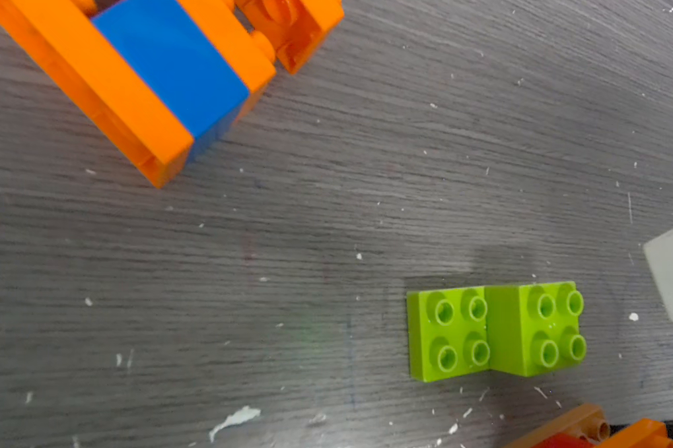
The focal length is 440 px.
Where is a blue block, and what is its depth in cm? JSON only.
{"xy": [146, 26], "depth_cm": 10.5}
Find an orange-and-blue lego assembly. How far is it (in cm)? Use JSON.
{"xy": [160, 65], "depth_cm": 10.6}
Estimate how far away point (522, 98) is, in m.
0.211
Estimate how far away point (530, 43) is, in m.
0.216
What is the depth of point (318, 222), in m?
0.157
